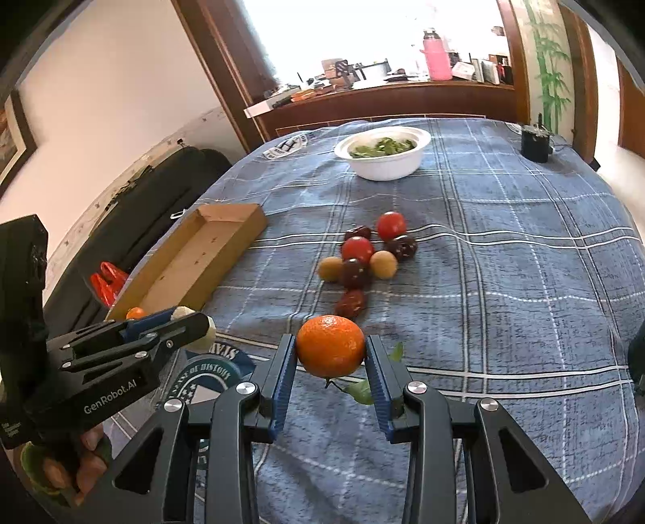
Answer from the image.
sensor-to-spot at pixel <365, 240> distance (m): 0.241
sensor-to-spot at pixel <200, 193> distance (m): 1.166
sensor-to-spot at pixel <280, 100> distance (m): 0.891
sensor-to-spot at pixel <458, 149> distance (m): 0.361
